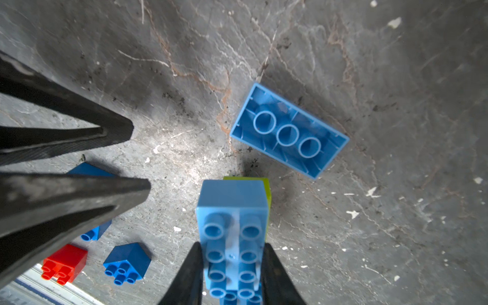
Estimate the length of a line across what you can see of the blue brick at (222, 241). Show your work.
True size ≈ 3.2 cm
Edge pixels: (200, 241), (264, 241)
Size in the image = 264 − 200 = 64 px
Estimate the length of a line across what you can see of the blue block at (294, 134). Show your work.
True size ≈ 6.3 cm
Edge pixels: (242, 108), (335, 156)
Size in the image = √((335 − 242)² + (156 − 108)²) = 105 px
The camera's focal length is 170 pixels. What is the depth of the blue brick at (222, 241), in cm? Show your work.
Distance from the camera = focal length × true size / size in the image = 170 × 3.2 / 64 = 8.5 cm
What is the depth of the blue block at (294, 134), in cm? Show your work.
Distance from the camera = focal length × true size / size in the image = 170 × 6.3 / 105 = 10.2 cm
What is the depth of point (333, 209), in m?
0.15
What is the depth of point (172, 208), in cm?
16.3
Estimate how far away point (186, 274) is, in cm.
7.0
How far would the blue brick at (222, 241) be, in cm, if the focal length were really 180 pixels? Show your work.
Distance from the camera = focal length × true size / size in the image = 180 × 3.2 / 64 = 9.0 cm
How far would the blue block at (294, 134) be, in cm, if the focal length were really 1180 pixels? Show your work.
Distance from the camera = focal length × true size / size in the image = 1180 × 6.3 / 105 = 70.8 cm
